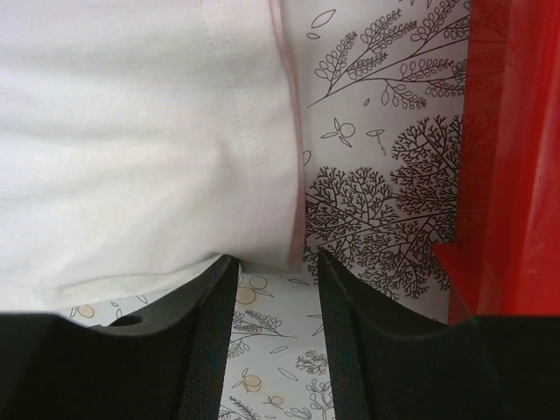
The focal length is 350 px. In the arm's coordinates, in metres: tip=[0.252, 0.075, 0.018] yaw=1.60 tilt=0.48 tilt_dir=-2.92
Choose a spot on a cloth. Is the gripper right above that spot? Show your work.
Cloth: at (150, 157)
Spot straight below the gripper: (278, 251)
Error right in the image ~ -0.054 m
Error up in the image ~ 0.042 m
Image right, in the arm's axes = (cos(yaw), sin(yaw)) = (cos(1.60), sin(1.60)) = (-0.029, 1.000)
Image up, in the arm's axes = (-sin(yaw), cos(yaw)) = (-1.000, -0.029)
Move = error right * image right + error up * image up = -0.054 * (-0.029, 1.000) + 0.042 * (-1.000, -0.029) = (-0.040, -0.055) m
Goal = tip + move = (0.252, 0.075) + (-0.040, -0.055) = (0.212, 0.020) m
Length of the move = sqrt((-0.040)**2 + (-0.055)**2) = 0.068 m
Lined up (within 0.02 m)? 0.068 >= 0.02, so no
